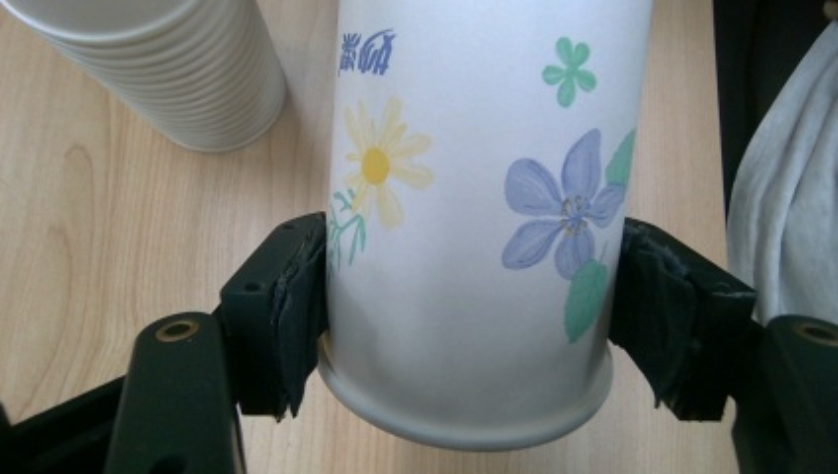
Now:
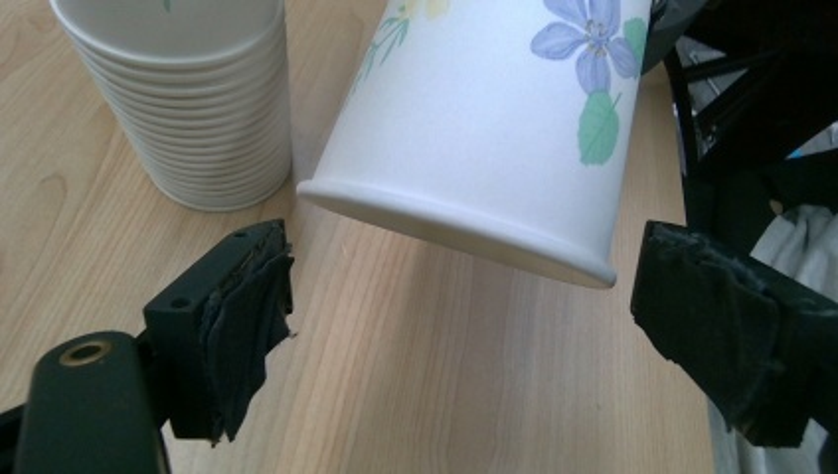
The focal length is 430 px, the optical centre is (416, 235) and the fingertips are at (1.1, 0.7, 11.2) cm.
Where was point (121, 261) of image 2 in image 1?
[161, 215]
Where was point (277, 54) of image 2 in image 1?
out of view
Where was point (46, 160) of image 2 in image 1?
[60, 133]
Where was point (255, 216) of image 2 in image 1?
[265, 147]
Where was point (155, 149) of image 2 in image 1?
[153, 110]
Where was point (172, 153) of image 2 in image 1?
[170, 111]
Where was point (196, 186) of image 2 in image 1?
[203, 134]
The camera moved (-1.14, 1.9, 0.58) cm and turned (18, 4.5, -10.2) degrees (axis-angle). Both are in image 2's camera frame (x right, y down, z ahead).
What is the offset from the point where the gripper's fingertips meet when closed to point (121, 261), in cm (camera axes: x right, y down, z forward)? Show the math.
Match in image 1: (161, 215)
Lens distortion: small
With the camera's turn undone = (161, 215) rotated by (-18, -4.5, 10.2) degrees = (103, 302)
Shift in y = 302 − 261 = 41 px
Pixels from centre = 302 − 235 = 67 px
Depth = (focal length × move down − pixels from centre × move ahead) / shift = (430 × 1.9 − 67 × 0.58) / 41 = (817 − 38.86) / 41 = 778.14 / 41 = 19.0 cm
Right of the camera ≈ -13.2 cm
Down from the camera ≈ 1.2 cm
Offset = (right, down, depth) − fingertips = (-13.2, 1.2, 19.0) − (1.1, 0.7, 11.2) = (-14.3, 0.5, 7.8) cm
Would the fingertips close on that exact spot? no
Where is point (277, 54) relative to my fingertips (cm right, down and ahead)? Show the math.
Match in image 1: out of view, so can't triangulate
Estimated depth ≈ 16.0 cm
Right of the camera = (x − centre x) × depth / focal length = (277 − 416) × 16.0 / 430 = -5.2 cm
Down from the camera = (y − centre y) × depth / focal length = (54 − 235) × 16.0 / 430 = -6.7 cm
Offset = (right, down, depth) − fingertips = (-5.2, -6.7, 16.0) − (1.1, 0.7, 11.2) = (-6.3, -7.4, 4.8) cm
Would the fingertips close on that exact spot? no
